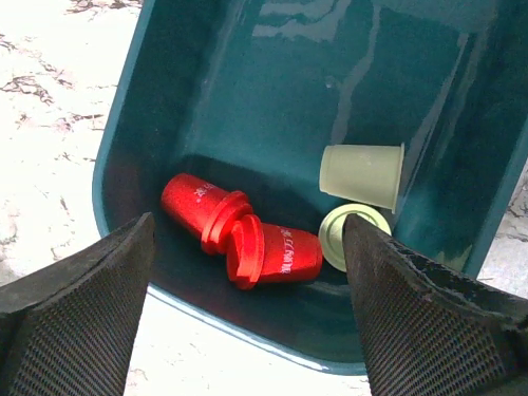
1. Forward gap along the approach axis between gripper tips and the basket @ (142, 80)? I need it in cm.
7.5 cm
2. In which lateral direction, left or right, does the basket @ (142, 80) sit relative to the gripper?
Left
